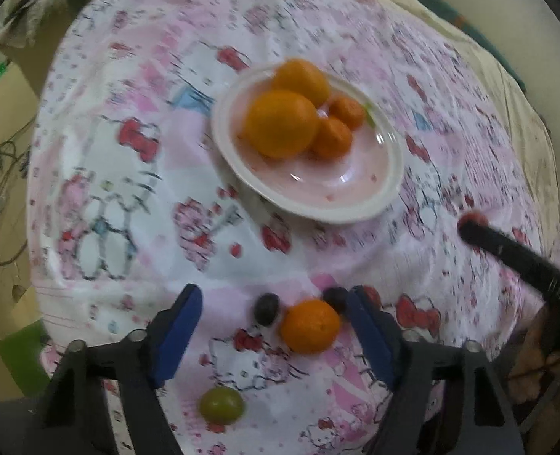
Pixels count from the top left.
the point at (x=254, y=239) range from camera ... 18 centimetres.
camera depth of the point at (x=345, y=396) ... 15 centimetres.
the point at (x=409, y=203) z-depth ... 23 centimetres.
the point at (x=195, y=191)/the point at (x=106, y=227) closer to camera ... The point at (x=106, y=227).
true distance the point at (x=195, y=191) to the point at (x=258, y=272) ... 8 centimetres.
